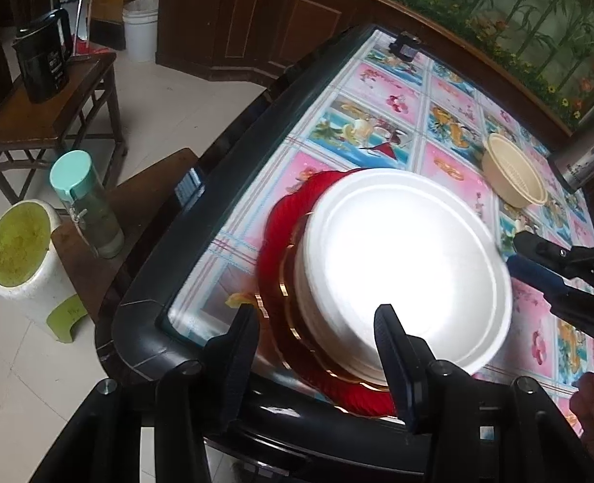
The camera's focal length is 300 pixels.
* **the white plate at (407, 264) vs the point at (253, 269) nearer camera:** The white plate at (407, 264).
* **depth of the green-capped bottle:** 318 millimetres.
